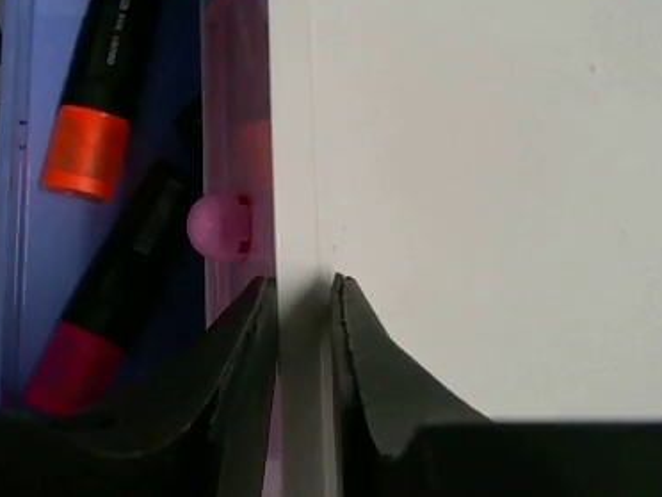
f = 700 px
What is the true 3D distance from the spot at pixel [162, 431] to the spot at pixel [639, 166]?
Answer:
The spot at pixel [162, 431] and the spot at pixel [639, 166] sit about 16.0 cm from each other.
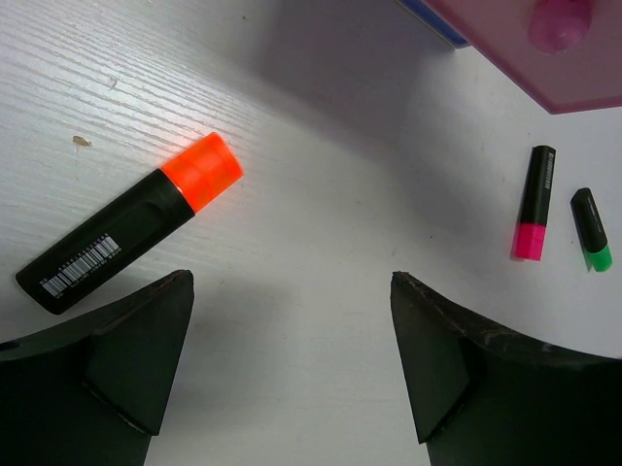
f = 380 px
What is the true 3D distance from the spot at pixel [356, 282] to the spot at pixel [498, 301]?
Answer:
The spot at pixel [356, 282] and the spot at pixel [498, 301] sit about 17.4 cm from each other.
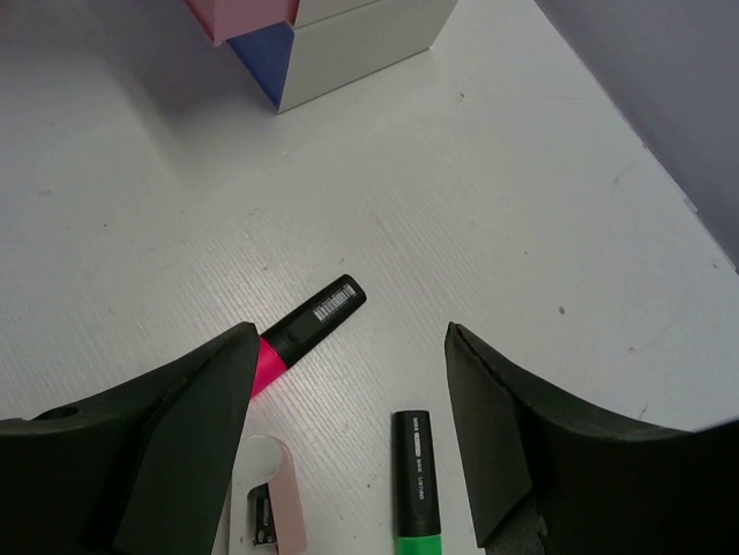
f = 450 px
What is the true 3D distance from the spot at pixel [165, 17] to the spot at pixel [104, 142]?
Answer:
The spot at pixel [165, 17] and the spot at pixel [104, 142] sit about 11.6 cm from each other.
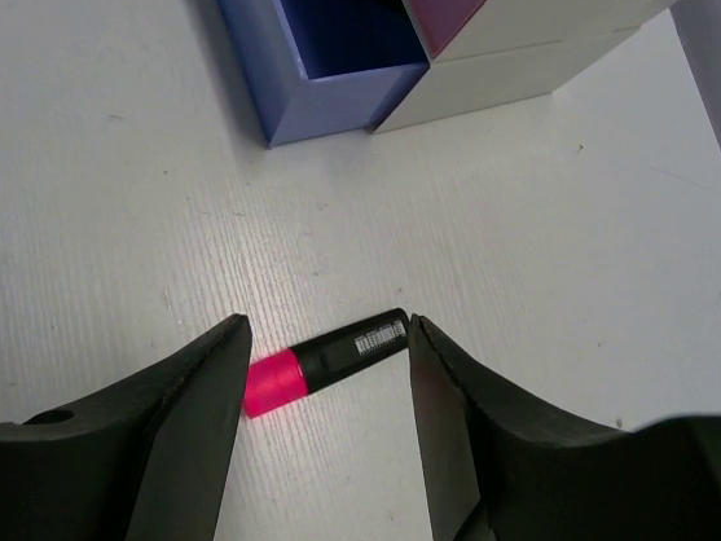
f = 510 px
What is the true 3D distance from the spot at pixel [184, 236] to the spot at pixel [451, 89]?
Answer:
The spot at pixel [184, 236] and the spot at pixel [451, 89] sit about 17.7 cm from each other.
